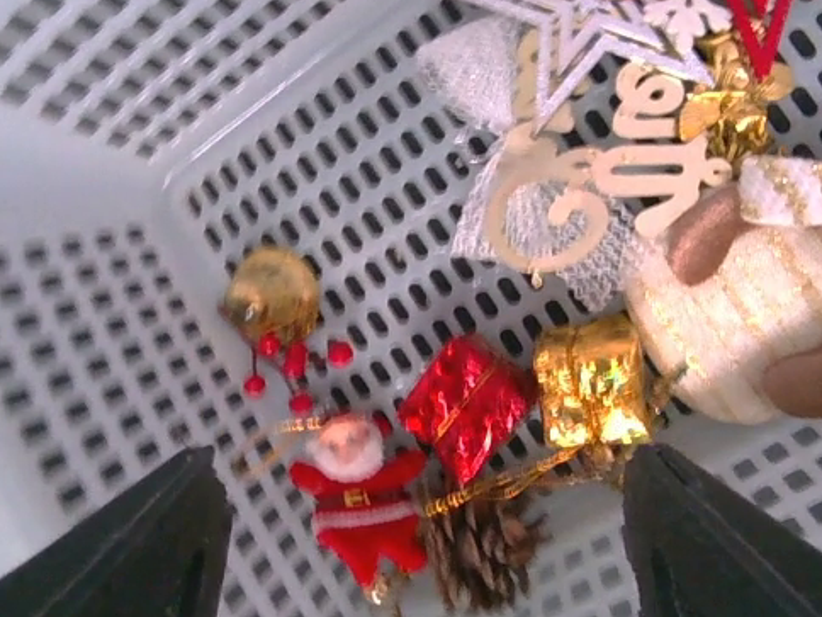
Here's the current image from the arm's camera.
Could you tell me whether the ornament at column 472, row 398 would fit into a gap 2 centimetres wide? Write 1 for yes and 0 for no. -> 0
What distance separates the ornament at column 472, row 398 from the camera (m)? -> About 0.205 metres.
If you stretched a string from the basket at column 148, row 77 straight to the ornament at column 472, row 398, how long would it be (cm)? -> About 14.8 centimetres.
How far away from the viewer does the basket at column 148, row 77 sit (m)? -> About 0.218 metres.
